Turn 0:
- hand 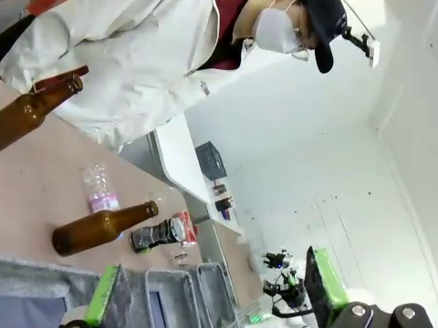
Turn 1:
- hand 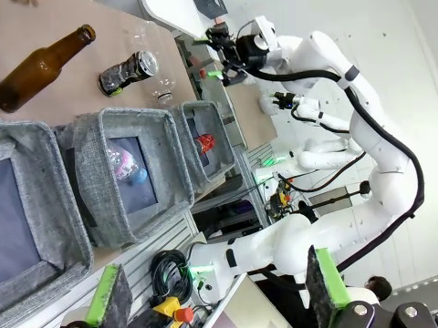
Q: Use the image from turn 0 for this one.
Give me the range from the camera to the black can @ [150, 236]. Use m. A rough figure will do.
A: Looks like 0.8 meters.
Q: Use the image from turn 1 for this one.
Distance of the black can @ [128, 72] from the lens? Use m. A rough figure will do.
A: Somewhere near 0.6 meters.
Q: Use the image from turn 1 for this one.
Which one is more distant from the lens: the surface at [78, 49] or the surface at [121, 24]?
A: The surface at [121, 24] is further.
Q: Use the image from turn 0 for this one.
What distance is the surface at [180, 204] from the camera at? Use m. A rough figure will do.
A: That's 1.3 meters.
